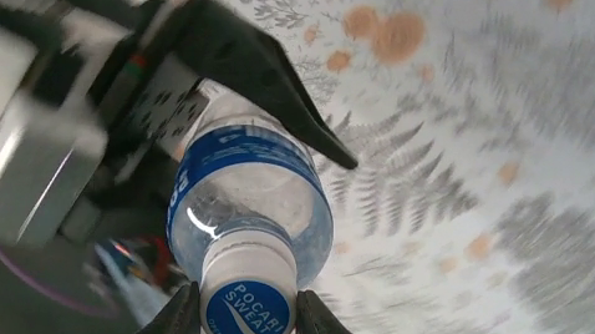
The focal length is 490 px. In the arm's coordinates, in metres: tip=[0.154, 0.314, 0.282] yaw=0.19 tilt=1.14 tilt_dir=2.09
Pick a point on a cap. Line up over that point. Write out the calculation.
Cap: pixel (249, 276)
Going straight down, the gripper lands at: (456, 309)
Error right in the picture ≈ 0.004 m
Error up in the picture ≈ 0.006 m
Picture right, in the arm's axes = (cos(yaw), sin(yaw)) = (cos(0.19), sin(0.19)) = (0.982, 0.189)
Picture up, in the arm's axes = (-sin(yaw), cos(yaw)) = (-0.189, 0.982)
Move = error right * picture right + error up * picture up = 0.004 * (0.982, 0.189) + 0.006 * (-0.189, 0.982) = (0.003, 0.007) m
Target = tip + move = (0.154, 0.314) + (0.003, 0.007) = (0.157, 0.321) m
Distance to move = sqrt(0.003^2 + 0.007^2) = 0.008 m
Lined up before moving (within 0.02 m)? 0.008 < 0.02, so yes
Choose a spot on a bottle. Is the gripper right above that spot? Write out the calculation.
Bottle: pixel (249, 213)
Going straight down, the gripper lands at: (456, 309)
Error right in the picture ≈ -0.017 m
Error up in the picture ≈ 0.032 m
Picture right, in the arm's axes = (cos(yaw), sin(yaw)) = (cos(0.19), sin(0.19)) = (0.982, 0.189)
Picture up, in the arm's axes = (-sin(yaw), cos(yaw)) = (-0.189, 0.982)
Move = error right * picture right + error up * picture up = -0.017 * (0.982, 0.189) + 0.032 * (-0.189, 0.982) = (-0.023, 0.028) m
Target = tip + move = (0.154, 0.314) + (-0.023, 0.028) = (0.131, 0.342) m
Distance to move = sqrt((-0.023)^2 + 0.028^2) = 0.036 m
Lined up (within 0.02 m)? 0.036 >= 0.02, so no
